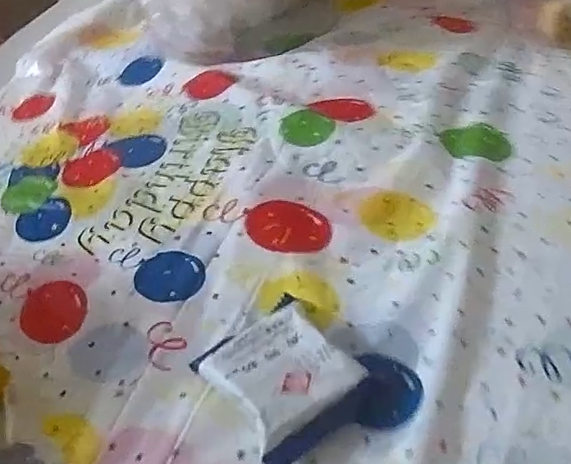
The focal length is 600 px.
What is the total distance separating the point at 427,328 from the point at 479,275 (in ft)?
0.152

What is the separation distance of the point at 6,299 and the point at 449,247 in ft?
0.883

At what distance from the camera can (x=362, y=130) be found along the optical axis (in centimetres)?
41.8

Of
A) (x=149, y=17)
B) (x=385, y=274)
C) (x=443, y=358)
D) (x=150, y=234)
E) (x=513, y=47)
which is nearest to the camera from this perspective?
(x=443, y=358)

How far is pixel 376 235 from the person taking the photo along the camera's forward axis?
1.136ft

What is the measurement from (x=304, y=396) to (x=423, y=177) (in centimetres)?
17.8

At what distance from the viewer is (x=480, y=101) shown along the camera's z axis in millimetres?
436

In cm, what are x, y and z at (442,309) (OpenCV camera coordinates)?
(7.9, 3.8, 29.8)

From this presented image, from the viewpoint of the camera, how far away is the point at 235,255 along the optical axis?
0.349 m

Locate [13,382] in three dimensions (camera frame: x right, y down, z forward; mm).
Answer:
(-152, 76, 308)

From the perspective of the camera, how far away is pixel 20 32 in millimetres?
726

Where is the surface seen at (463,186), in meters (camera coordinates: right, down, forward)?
(0.108, -0.030, 0.365)

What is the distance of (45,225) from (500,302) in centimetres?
29.8

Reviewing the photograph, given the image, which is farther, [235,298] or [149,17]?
[149,17]

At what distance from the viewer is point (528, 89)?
44.6 centimetres

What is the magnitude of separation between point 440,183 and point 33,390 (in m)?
0.267

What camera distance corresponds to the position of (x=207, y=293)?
332mm

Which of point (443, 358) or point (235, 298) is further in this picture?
point (235, 298)

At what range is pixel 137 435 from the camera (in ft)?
0.896

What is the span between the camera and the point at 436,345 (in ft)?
0.929

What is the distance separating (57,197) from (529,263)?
31.7cm

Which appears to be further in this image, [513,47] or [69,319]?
[513,47]

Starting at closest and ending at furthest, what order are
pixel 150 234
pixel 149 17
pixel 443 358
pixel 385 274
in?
1. pixel 443 358
2. pixel 385 274
3. pixel 150 234
4. pixel 149 17
